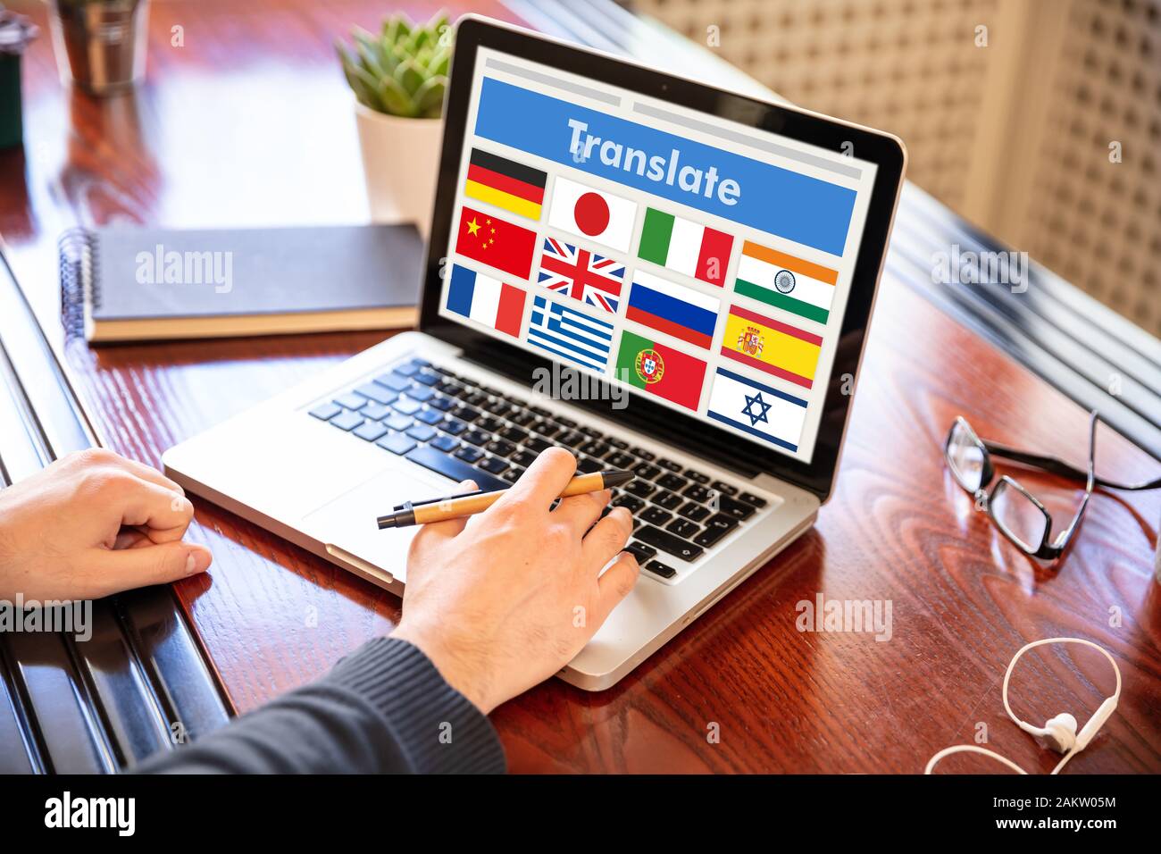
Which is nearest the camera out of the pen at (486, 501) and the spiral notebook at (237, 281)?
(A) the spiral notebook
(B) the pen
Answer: B
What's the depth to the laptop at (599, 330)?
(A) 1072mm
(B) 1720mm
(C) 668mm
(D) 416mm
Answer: A
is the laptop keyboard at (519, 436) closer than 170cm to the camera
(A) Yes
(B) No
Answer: A
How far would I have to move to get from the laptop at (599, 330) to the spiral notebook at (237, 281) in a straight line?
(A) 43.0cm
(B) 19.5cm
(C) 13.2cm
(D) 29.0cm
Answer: D
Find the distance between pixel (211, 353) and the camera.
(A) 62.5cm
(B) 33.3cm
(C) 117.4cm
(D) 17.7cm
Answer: C
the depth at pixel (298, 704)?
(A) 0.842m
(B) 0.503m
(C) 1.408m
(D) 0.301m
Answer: A
